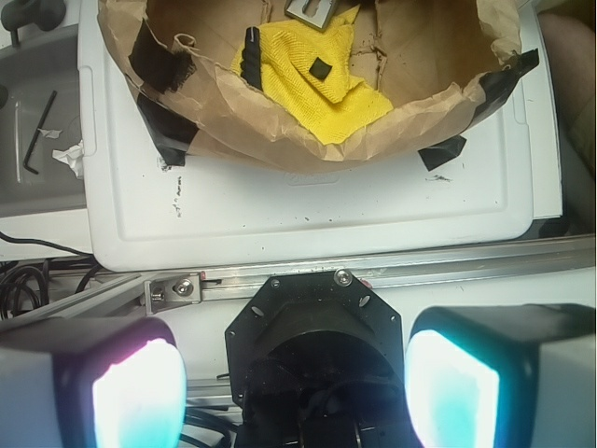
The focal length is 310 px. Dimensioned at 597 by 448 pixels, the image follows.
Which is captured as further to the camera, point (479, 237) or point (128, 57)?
point (479, 237)

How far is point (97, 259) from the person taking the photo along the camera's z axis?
0.28 m

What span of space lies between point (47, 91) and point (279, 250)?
34.8 centimetres

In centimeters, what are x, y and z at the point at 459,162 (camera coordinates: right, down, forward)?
(15.6, -5.8, 26.7)

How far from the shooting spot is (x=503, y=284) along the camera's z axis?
266 mm

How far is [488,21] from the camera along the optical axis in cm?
16.8

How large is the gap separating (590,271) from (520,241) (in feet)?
0.27

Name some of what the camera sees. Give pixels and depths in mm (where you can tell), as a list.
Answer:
- black round mount (312, 326)
- aluminium rail (393, 267): 268 mm
- white tray (308, 210): 272 mm
- black knife (251, 56): 261 mm

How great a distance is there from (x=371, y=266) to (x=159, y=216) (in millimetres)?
196

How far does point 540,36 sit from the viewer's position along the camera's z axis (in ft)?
0.87

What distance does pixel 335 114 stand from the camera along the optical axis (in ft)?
0.89

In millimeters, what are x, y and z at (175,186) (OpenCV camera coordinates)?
(-98, -38, 279)

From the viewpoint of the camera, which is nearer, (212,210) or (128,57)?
(128,57)

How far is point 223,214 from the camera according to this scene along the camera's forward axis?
0.906 ft

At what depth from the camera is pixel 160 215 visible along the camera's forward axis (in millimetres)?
279

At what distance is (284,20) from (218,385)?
34.1 centimetres

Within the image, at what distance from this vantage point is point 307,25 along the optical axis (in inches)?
10.89

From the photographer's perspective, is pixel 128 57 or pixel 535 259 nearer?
pixel 128 57
